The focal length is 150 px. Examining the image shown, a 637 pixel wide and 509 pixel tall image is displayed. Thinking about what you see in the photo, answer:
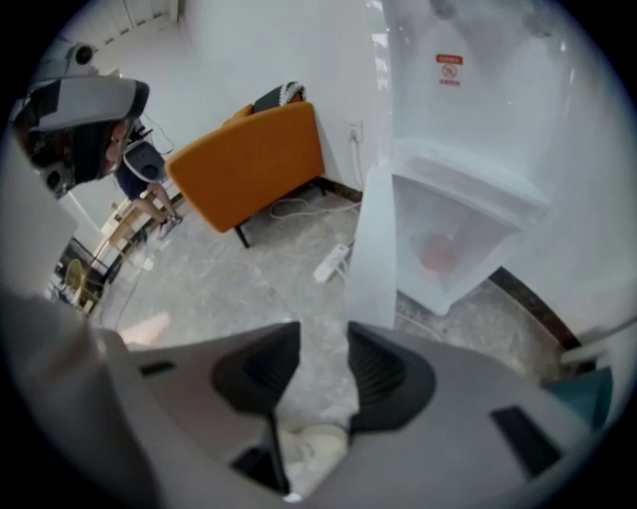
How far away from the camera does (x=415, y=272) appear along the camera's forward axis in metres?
0.454

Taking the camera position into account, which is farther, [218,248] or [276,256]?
[218,248]

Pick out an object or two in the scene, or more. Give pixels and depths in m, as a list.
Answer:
- white power strip (330,261): 0.574 m

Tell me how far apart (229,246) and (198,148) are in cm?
54.6

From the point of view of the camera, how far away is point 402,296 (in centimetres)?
46.6

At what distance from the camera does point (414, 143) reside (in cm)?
17.1

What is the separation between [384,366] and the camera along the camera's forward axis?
0.196 feet

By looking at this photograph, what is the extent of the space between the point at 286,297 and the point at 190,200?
1.749ft

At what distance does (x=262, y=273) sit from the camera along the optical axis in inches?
24.87

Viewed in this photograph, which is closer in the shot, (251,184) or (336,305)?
(336,305)

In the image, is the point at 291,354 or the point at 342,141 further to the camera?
the point at 342,141

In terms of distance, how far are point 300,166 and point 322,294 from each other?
62.1 centimetres

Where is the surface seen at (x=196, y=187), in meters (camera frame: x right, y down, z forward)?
(-0.475, -0.238, 0.438)

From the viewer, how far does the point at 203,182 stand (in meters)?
0.447

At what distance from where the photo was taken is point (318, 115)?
555mm

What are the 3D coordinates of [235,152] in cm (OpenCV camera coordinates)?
(-33.8, -37.9, 46.7)

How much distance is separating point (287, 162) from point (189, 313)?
2.876 ft

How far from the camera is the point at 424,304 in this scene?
15.74 inches
